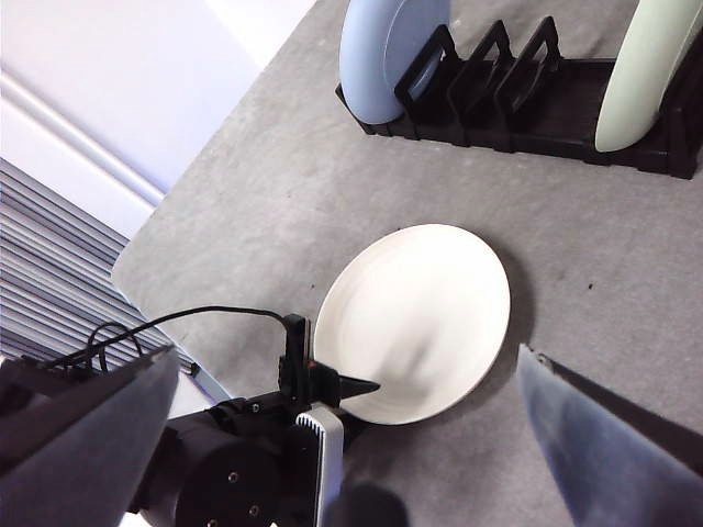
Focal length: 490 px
Work out which of the pale green plate at 648,65 and the rack at 550,105 is closer to the camera.
pale green plate

Work out which of the blue plate at 386,49 and the spot at 160,116 is closer to the camera.
blue plate at 386,49

Work out which of the spot at 370,372 and the spot at 297,78 is closer to the camera.
spot at 370,372

Work out which of the spot at 662,19 and the spot at 453,378 is closer to the camera.
spot at 662,19

Work out which of the spot at 510,480 and the spot at 380,323 is closer to the camera.
spot at 510,480

What's the distance between the spot at 453,378 and the pale green plate at 648,65? (in mm) Leave out the unit.
266

what's the real distance the blue plate at 386,49 to the rack at 550,105
(in mm) Leave out the unit.
179

